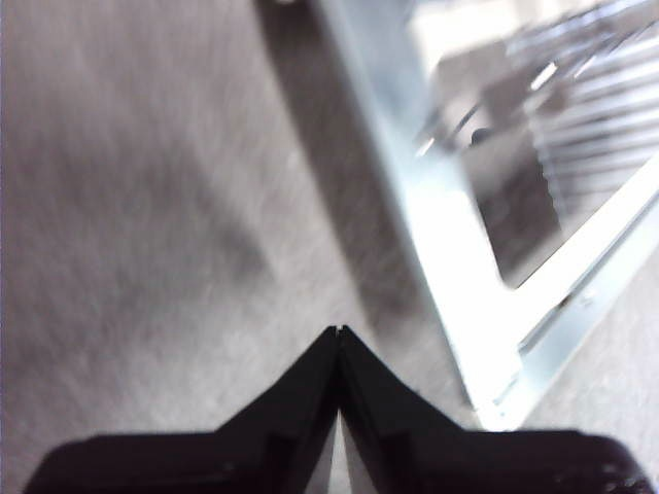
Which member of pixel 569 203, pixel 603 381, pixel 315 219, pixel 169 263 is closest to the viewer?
pixel 169 263

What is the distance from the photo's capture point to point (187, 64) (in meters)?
0.142

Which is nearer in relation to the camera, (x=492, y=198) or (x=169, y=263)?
(x=169, y=263)

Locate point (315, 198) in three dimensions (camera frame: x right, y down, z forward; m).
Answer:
(-0.008, -0.018, 0.171)

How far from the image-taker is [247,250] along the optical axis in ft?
0.508

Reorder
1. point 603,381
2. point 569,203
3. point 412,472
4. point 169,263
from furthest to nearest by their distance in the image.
1. point 603,381
2. point 569,203
3. point 169,263
4. point 412,472

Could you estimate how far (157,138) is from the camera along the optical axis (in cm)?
13.7

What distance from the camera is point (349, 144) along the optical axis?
0.181 metres

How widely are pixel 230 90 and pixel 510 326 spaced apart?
0.406 ft

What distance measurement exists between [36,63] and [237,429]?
105 millimetres

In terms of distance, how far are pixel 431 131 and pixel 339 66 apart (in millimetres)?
57

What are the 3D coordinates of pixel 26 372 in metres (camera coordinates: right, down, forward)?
(-0.078, 0.031, 0.117)

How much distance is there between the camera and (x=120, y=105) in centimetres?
13.1

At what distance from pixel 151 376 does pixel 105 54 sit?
0.299 ft

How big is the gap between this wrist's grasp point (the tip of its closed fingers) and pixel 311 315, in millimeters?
49

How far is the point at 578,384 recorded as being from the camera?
300 millimetres

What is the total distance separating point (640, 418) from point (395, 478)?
15.60 inches

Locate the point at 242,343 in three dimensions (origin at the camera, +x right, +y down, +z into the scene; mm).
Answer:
(-31, 31, 154)

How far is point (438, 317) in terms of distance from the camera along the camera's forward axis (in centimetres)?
14.3

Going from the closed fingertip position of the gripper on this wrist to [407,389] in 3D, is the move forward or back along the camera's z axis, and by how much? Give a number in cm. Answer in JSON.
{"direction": "back", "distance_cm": 3.0}

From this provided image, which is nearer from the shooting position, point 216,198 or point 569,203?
point 216,198

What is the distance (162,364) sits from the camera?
13.8 centimetres

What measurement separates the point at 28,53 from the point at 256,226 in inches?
3.01

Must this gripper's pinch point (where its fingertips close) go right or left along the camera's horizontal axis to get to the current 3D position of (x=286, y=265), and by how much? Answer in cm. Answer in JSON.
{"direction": "left", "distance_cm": 1.9}

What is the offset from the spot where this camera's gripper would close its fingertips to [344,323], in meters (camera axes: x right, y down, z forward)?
(0.002, 0.000, 0.057)

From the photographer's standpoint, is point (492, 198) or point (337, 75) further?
point (492, 198)

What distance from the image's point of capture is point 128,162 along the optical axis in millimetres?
132
